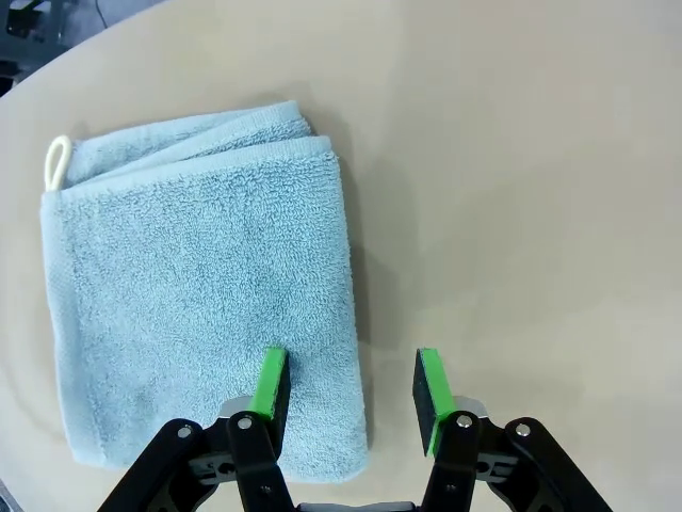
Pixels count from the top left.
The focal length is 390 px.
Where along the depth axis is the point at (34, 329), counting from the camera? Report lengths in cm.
Close to 23.0 centimetres.

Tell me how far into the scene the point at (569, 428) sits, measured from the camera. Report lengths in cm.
The depth is 16.7 centimetres.

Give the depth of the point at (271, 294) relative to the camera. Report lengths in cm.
Close to 15.5 centimetres.

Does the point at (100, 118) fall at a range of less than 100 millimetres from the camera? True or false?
false

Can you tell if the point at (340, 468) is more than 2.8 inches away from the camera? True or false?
true

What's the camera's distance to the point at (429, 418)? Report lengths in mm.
I'd estimate 110 millimetres.

